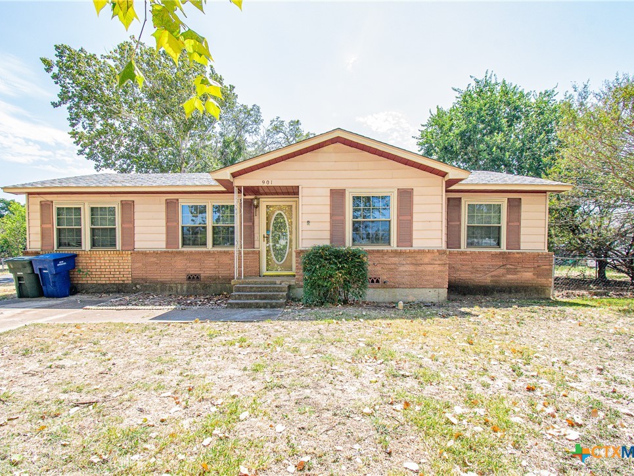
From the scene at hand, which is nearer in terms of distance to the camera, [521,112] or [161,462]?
[161,462]

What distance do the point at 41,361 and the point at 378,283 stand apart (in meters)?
6.78

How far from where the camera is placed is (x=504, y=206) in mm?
9394

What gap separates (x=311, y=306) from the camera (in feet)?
24.9

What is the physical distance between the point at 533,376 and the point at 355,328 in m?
2.65

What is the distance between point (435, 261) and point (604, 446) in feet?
19.5

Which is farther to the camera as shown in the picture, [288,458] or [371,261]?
[371,261]

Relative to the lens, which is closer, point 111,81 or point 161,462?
point 161,462

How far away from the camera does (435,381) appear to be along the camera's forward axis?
3.47 metres

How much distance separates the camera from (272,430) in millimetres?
2557

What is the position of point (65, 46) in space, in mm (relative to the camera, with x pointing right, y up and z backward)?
(-15612, 11863, -18882)

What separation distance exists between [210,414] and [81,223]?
9541 mm

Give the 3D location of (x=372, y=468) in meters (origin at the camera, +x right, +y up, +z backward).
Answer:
(0.38, -1.60, -2.16)

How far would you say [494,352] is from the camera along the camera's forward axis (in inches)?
175

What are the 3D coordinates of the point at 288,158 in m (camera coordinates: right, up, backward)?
(-0.76, 2.11, -8.21)

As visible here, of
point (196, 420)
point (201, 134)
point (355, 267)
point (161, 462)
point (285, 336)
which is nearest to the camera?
point (161, 462)

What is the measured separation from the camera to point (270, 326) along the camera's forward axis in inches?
226

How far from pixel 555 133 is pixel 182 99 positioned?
26096 millimetres

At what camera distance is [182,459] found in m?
2.21

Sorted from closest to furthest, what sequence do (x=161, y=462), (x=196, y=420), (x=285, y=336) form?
1. (x=161, y=462)
2. (x=196, y=420)
3. (x=285, y=336)

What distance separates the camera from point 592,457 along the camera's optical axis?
2344 mm

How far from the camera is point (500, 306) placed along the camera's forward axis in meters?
7.90

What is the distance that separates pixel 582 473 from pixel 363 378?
187 cm
